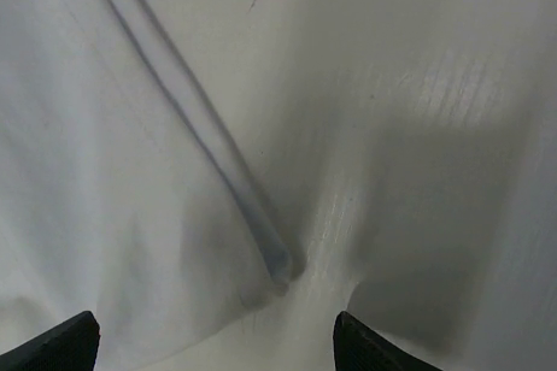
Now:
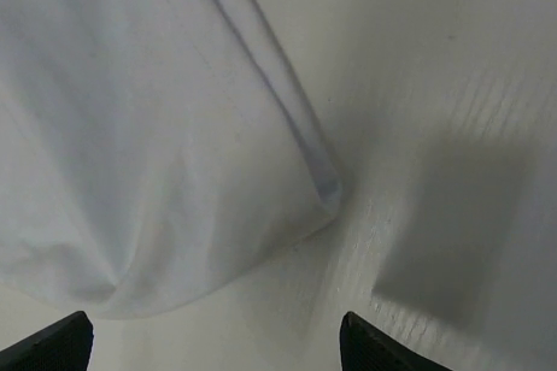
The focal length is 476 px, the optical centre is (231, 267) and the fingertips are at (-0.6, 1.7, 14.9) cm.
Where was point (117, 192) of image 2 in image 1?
[73, 252]
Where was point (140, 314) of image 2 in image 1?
out of view
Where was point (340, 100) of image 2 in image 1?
[276, 152]
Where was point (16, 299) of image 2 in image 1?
out of view
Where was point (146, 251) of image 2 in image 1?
[105, 312]
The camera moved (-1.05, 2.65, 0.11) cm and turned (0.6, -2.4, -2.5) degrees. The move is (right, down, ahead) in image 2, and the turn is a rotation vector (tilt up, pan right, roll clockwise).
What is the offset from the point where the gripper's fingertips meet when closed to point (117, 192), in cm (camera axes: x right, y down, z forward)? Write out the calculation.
Same point in image 1: (73, 252)
Lens distortion: small
Corrected for the turn = (73, 252) rotated by (-0.6, 2.4, 2.5) degrees = (96, 251)
Parallax in y = 251 - 192 = 59 px
Pixels from centre = 251 - 267 = -16 px
Depth = (focal length · move down - pixels from centre · move ahead) / parallax = (476 · 2.65 - (-16) · 0.11) / 59 = (1261.4 - (-1.76)) / 59 = 1263.16 / 59 = 21.4 cm
Right of the camera = (x - centre x) · depth / focal length = (117 - 231) · 21.4 / 476 = -5.1 cm
Down from the camera = (y - centre y) · depth / focal length = (192 - 267) · 21.4 / 476 = -3.4 cm
From the fingertips = (right, down, depth) - fingertips = (-5.1, -3.4, 21.4) - (-0.6, 1.7, 14.9) = (-4.5, -5.1, 6.5) cm
Between the fingers? no
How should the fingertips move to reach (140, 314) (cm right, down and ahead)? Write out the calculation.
Same point in image 1: out of view, so can't triangulate
Estimated depth ≈ 23.3 cm
Right of the camera = (x - centre x) · depth / focal length = (140 - 231) · 23.3 / 476 = -4.5 cm
Down from the camera = (y - centre y) · depth / focal length = (314 - 267) · 23.3 / 476 = 2.3 cm
From the fingertips = (right, down, depth) - fingertips = (-4.5, 2.3, 23.3) - (-0.6, 1.7, 14.9) = (-3.9, 0.6, 8.4) cm
Between the fingers? no
